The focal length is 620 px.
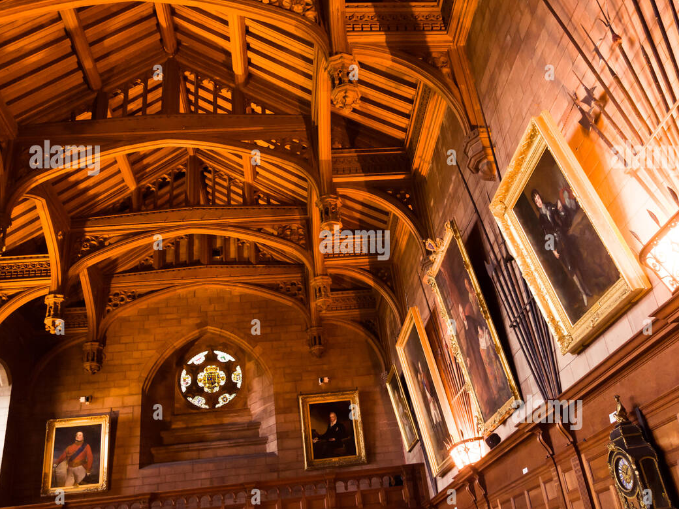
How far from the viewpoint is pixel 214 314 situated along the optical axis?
14.9m

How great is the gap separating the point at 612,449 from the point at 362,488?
27.0 feet

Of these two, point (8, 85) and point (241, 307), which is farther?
point (241, 307)

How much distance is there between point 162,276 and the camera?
14.4 meters

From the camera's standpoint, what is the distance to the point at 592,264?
15.7 ft

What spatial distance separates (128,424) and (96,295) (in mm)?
2897

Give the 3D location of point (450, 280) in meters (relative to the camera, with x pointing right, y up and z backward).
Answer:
(1.45, -0.34, -8.08)

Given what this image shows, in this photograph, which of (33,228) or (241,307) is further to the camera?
(241,307)

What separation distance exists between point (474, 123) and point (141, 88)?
6.91 m

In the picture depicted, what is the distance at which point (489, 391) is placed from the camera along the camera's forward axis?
24.3ft

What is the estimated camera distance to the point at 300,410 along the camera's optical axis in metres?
13.5

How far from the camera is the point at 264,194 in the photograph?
1369cm

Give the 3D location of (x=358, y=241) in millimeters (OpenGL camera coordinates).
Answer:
(374, 263, -12392)

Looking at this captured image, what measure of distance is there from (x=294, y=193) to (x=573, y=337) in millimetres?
8028

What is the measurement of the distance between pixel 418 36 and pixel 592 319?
14.6 feet

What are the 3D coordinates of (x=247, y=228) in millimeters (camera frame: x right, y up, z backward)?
(-1846, 528, -12587)

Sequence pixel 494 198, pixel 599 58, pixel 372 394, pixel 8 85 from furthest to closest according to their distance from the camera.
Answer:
pixel 372 394 > pixel 8 85 > pixel 494 198 > pixel 599 58

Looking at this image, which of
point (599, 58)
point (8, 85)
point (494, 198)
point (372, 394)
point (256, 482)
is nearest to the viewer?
point (599, 58)

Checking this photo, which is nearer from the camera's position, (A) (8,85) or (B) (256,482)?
(A) (8,85)

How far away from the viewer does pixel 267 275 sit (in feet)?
47.7

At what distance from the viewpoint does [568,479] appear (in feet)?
19.0

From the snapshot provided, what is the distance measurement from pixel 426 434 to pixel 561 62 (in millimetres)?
7468

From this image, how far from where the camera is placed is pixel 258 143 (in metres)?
9.87
